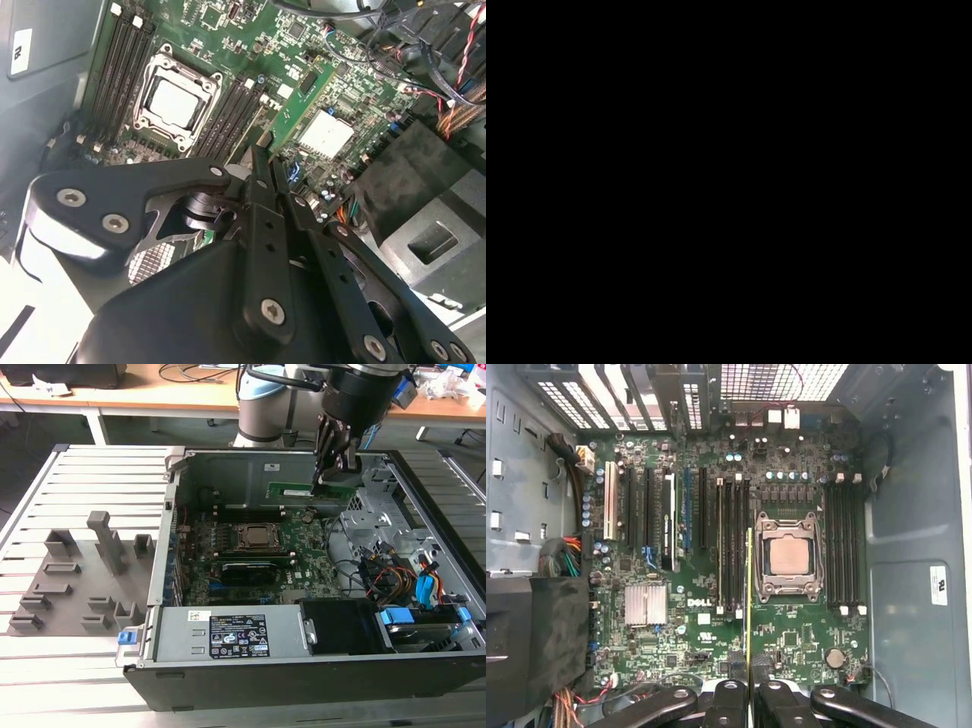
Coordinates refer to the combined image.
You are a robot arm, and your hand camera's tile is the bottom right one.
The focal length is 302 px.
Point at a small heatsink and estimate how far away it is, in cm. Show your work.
Location: (645, 604)
Edge pixels: (624, 605), (667, 603)
Apparent span = sqrt((667 - 624)**2 + (605 - 603)**2) = 43 px
Actual span ~ 4.5 cm
Distance from the camera = focal length * actual span / apparent span = 302 * 4.5 / 43 = 31.6 cm
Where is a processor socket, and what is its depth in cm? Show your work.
Location: (788, 563)
Edge pixels: (789, 520), (789, 594)
Apparent span = 594 - 520 = 74 px
Actual span ~ 8.3 cm
Distance from the camera = focal length * actual span / apparent span = 302 * 8.3 / 74 = 33.9 cm
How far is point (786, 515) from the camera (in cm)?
34.5
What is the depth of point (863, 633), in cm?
34.0
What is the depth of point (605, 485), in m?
0.324
